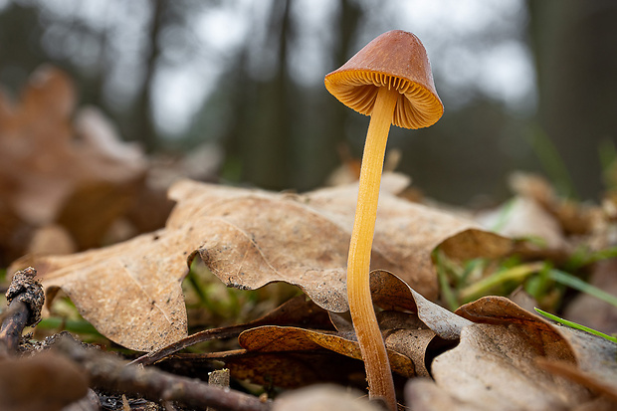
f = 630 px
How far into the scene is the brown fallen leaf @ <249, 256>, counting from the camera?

12.6cm

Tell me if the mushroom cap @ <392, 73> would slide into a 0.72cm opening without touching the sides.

no

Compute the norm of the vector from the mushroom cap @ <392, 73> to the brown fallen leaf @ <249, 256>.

4.6cm

